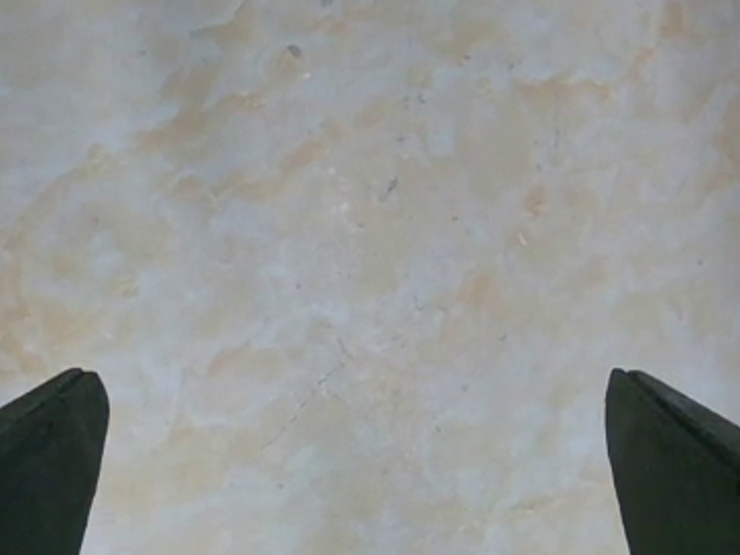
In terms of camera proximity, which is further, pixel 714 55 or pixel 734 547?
pixel 714 55

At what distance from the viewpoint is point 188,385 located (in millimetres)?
348

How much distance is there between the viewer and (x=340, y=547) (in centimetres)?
38.5

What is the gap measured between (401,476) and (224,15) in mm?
210

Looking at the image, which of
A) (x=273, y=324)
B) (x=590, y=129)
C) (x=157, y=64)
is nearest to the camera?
(x=157, y=64)

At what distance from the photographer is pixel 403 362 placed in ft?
1.265

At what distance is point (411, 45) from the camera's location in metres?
0.367

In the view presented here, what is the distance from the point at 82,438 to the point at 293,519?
0.816 feet

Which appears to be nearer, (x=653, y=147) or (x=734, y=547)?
(x=734, y=547)

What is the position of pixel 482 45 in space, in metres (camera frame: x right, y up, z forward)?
(0.048, 0.100, 0.381)

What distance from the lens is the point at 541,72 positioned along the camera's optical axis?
39.5 centimetres

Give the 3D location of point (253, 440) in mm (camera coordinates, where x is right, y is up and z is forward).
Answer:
(-48, -67, 362)

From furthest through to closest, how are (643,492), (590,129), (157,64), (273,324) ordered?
(590,129) > (273,324) > (157,64) > (643,492)

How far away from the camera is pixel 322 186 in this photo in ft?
1.178

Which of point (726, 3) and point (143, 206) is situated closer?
point (143, 206)

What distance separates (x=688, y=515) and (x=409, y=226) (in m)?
0.270

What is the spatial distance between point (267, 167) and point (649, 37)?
198mm

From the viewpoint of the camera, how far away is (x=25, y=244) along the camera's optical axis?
0.316 meters

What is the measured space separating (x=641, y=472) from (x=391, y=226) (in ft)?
0.818

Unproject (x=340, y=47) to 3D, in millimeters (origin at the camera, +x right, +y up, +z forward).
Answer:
(-12, 93, 355)

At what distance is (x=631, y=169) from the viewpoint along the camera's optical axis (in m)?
0.422

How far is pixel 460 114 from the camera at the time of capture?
1.249 ft

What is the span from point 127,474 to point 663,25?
31.6 centimetres
